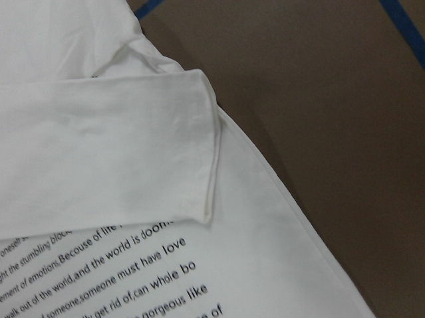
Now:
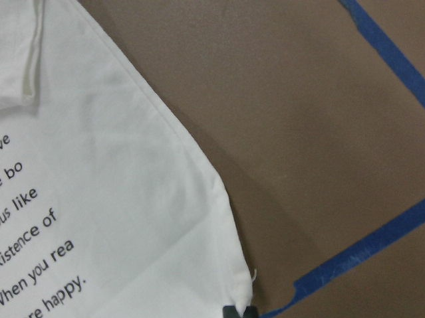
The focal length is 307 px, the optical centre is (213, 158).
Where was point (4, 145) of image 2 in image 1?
[180, 246]
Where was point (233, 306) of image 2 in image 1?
out of view
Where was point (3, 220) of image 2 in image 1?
[181, 305]
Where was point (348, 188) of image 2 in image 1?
out of view
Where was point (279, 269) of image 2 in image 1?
out of view
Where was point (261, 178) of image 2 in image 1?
out of view
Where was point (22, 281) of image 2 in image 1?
out of view
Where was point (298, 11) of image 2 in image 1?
out of view
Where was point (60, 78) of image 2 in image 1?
[233, 204]
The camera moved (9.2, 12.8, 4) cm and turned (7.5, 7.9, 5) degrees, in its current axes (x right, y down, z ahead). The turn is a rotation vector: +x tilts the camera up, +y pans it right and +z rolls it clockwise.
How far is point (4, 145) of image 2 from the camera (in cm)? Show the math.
Match in image 1: (180, 246)
Lens distortion: small
Without the rotation = (180, 246) rotated by (-7.5, -7.9, -5) degrees = (144, 299)
Parallax in y = 299 − 145 = 154 px
Pixels from centre = 299 − 158 = 141 px
Depth = (focal length × move down − pixels from centre × move ahead) ÷ parallax = (307 × 12.8 − 141 × 4) ÷ 154 = (3929.6 − 564) ÷ 154 = 3365.6 ÷ 154 = 21.9 cm
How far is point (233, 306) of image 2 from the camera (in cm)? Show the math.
Match in image 1: out of view, so can't triangulate
Depth ≈ 16.0 cm
